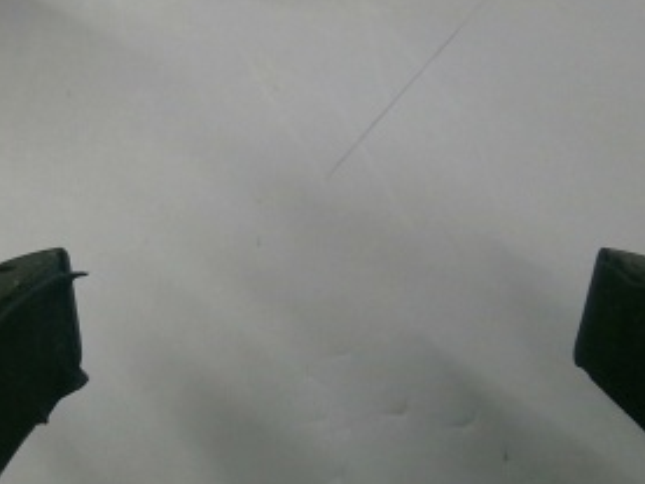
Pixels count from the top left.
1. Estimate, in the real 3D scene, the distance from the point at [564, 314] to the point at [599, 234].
2.6 cm
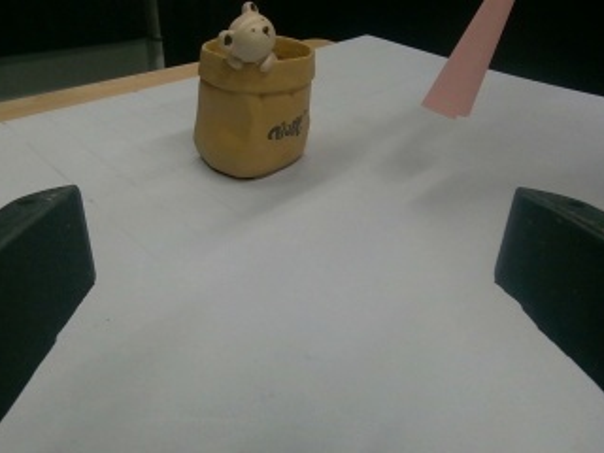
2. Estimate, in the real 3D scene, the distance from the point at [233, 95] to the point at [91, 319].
15.1 cm
